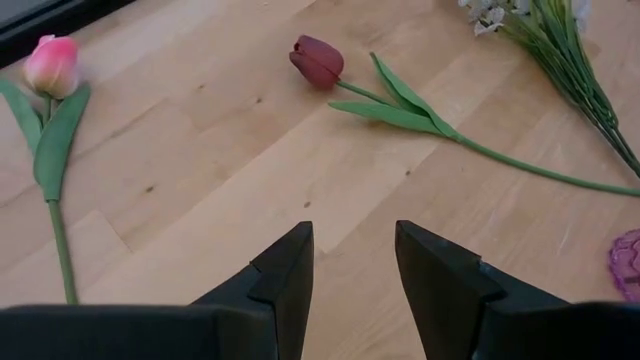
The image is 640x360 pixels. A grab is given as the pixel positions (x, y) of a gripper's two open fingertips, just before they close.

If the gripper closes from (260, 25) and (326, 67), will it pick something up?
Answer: No

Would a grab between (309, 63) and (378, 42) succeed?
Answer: No

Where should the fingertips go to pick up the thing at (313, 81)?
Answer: [[301, 96], [346, 59]]

